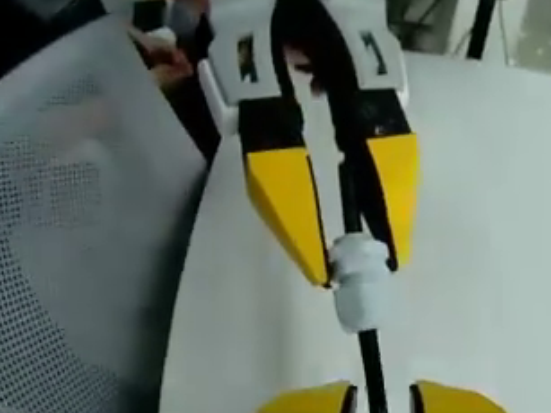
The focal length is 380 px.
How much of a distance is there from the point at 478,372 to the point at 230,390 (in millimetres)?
154

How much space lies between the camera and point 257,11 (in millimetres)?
151

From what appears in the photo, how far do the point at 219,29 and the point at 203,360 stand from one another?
7.32 inches

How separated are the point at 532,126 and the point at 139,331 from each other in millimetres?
482

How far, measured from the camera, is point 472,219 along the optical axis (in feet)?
0.95

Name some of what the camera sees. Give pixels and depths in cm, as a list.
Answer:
- gland (356, 281): 11.8 cm

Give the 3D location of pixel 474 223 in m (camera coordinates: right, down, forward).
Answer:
(0.166, 0.015, 0.288)

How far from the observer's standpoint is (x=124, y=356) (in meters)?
0.23

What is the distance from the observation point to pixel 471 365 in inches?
7.98

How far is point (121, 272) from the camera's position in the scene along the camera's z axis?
25.0cm

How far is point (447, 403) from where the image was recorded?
0.08 m

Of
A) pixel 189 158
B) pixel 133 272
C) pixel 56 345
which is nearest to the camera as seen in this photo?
pixel 56 345

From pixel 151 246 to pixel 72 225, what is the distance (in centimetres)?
7.1

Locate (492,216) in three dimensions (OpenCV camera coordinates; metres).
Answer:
(0.187, 0.009, 0.291)

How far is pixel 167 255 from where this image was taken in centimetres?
29.3

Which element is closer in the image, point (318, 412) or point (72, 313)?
point (318, 412)

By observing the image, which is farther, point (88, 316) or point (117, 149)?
point (117, 149)

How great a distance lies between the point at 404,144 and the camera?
0.445 feet
